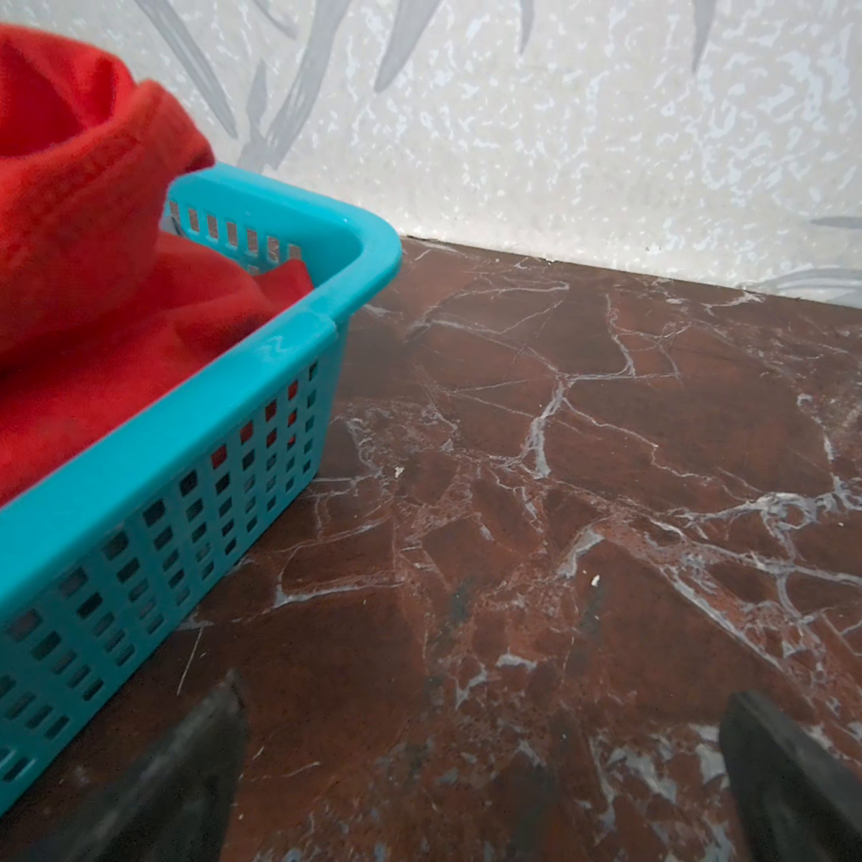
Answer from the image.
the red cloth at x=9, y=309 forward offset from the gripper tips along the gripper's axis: 2.0 cm
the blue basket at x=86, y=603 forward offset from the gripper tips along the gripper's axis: 3.3 cm
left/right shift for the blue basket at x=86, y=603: 10.0 cm left
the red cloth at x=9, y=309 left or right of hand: left
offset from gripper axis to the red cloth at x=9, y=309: 7.7 cm left / 6.8 cm up
